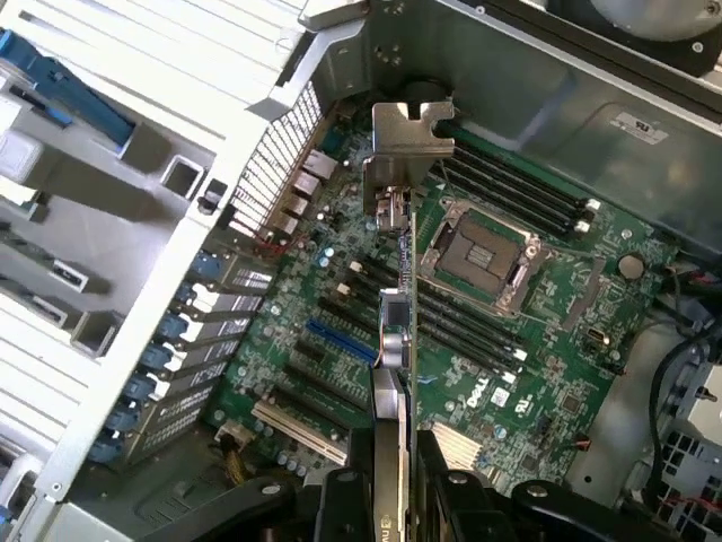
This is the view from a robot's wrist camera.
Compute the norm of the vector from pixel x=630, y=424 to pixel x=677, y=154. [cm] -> 21.7 centimetres.
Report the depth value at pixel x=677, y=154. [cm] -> 26.4 centimetres.
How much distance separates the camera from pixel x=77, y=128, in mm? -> 413 millimetres.
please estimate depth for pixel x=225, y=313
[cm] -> 30.5 centimetres.
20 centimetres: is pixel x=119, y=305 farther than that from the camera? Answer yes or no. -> Yes.
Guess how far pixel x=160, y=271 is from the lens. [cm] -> 22.9 centimetres.
